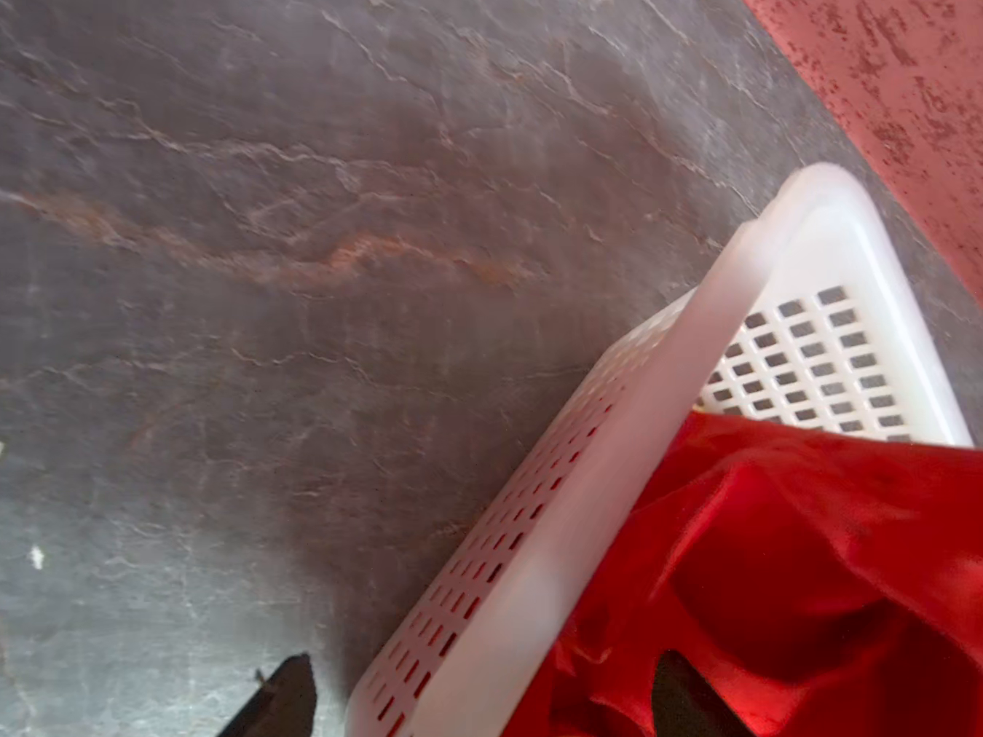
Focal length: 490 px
Q: As seen by the hand camera, should the hand move up or down to line up on the white basket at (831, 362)?
A: up
Q: Estimate the camera's range to the white basket. Measure in centimetres.
A: about 19.7 cm
Q: Should the end effector go left or right so it's aligned with the white basket?
A: right
